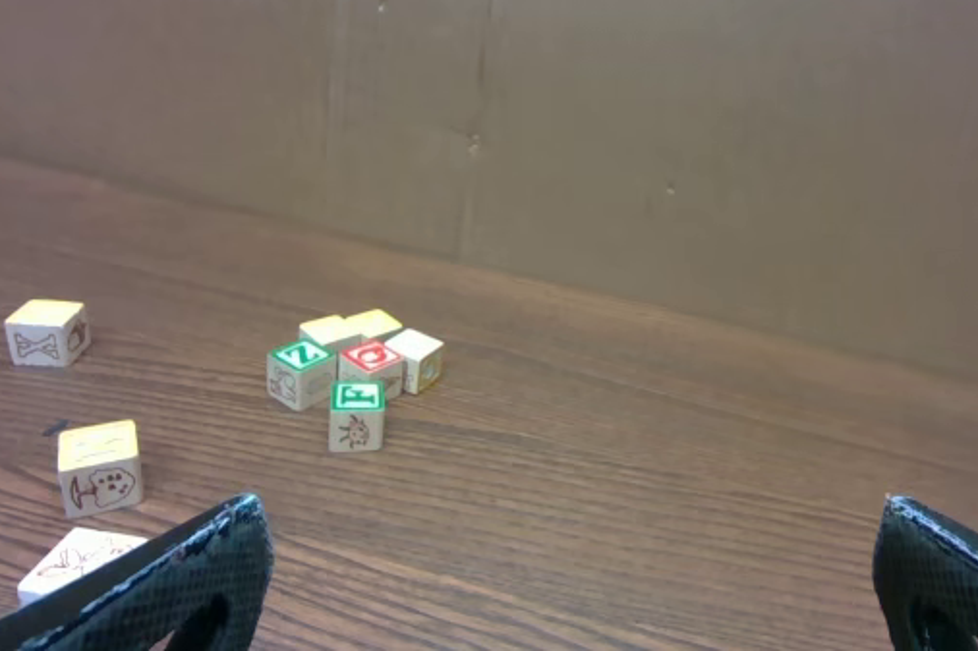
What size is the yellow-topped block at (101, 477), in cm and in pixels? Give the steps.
Actual size: about 4.2 cm
Endpoints: (92, 425), (107, 510)
Apparent size = sqrt((107 - 92)^2 + (510 - 425)^2) = 86 px
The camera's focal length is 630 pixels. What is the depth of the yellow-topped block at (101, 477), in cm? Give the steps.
Distance = focal length * actual size / apparent size = 630 * 4.2 / 86 = 30.8 cm
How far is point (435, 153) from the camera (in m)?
0.611
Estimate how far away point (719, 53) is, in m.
0.541
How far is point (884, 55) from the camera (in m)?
0.522
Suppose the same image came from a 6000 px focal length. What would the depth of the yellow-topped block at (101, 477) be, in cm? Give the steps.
Distance = focal length * actual size / apparent size = 6000 * 4.2 / 86 = 293.0 cm
